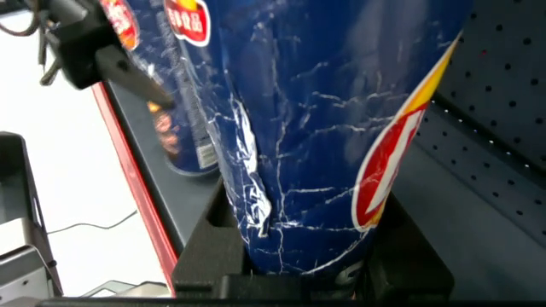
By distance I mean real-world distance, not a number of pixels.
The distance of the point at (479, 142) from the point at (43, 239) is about 57.3 cm.
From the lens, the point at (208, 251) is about 7.6 cm away.
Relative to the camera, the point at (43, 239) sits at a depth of 42.3 cm.
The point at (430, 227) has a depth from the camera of 24.5 cm.
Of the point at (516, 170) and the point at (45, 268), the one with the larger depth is the point at (45, 268).
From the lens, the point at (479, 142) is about 24.5 cm away.
